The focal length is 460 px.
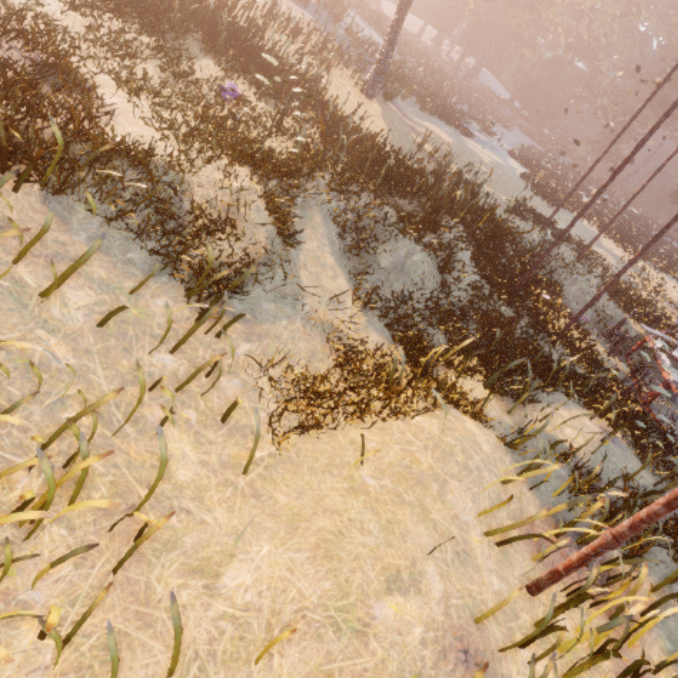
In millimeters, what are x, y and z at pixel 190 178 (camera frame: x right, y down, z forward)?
(-2648, -2908, 8048)

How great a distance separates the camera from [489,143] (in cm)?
3594

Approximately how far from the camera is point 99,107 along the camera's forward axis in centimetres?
764

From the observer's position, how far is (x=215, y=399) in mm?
6556

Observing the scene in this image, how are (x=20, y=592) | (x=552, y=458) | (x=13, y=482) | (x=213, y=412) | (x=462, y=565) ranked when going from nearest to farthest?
1. (x=20, y=592)
2. (x=13, y=482)
3. (x=462, y=565)
4. (x=213, y=412)
5. (x=552, y=458)

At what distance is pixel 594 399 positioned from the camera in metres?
12.1

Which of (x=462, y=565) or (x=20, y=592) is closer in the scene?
(x=20, y=592)

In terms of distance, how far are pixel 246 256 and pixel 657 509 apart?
6.90m

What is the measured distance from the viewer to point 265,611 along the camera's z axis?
4.65 metres

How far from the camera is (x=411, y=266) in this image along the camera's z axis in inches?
457

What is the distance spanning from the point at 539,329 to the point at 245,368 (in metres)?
10.4

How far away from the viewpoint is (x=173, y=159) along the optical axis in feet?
26.4

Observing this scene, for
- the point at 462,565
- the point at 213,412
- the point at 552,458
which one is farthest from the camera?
the point at 552,458

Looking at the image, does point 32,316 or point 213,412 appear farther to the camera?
point 213,412

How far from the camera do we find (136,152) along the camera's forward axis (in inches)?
277

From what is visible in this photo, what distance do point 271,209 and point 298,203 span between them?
175 centimetres

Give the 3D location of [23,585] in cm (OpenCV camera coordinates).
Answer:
(-258, 200, 406)

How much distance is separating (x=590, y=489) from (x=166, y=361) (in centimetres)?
808

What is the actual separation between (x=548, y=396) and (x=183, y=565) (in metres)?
9.44

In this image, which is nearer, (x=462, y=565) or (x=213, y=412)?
(x=462, y=565)

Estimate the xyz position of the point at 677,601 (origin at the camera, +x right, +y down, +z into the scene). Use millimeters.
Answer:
(5876, 4505, 8226)

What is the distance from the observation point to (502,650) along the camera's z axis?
5.20 meters

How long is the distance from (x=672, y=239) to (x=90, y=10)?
60.1 m
